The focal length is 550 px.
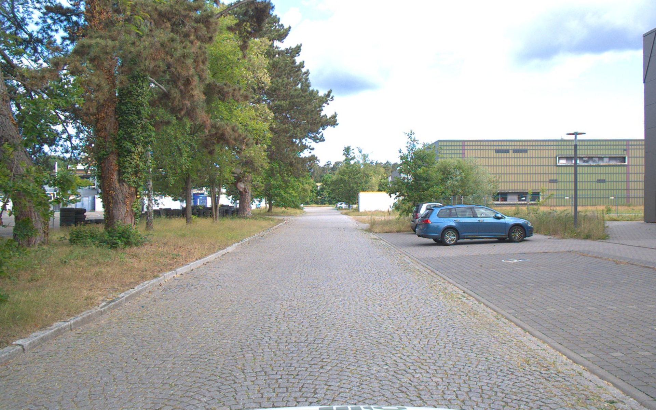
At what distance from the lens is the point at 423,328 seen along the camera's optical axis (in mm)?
7079

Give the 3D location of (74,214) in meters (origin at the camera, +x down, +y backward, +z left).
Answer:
(0.58, -26.79, 12.56)

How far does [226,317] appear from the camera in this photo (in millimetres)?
7744

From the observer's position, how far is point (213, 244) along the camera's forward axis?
19308 millimetres

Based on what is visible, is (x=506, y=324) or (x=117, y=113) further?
(x=117, y=113)

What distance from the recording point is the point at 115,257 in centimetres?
1197

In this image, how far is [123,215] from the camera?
15.3 m

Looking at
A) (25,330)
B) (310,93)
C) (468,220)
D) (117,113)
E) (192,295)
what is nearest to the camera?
(25,330)

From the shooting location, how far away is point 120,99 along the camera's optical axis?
15383 mm

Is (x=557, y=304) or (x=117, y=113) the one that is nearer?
(x=557, y=304)

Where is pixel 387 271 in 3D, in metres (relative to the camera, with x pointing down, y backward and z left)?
(1.59, -13.28, -1.31)

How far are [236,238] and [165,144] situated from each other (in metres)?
6.03

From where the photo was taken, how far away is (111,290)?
959 cm

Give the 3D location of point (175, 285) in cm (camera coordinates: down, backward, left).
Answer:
(158, -1089, 312)

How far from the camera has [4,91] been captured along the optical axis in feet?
47.4

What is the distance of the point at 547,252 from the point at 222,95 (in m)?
12.2

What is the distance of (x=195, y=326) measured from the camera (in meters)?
7.22

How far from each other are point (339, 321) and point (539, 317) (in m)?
2.97

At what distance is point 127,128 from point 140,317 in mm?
8623

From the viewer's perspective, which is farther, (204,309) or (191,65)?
(191,65)

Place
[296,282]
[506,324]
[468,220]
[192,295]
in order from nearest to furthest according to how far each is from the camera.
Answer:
[506,324] → [192,295] → [296,282] → [468,220]

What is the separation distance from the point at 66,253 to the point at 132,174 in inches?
122

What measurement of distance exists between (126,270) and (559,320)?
322 inches
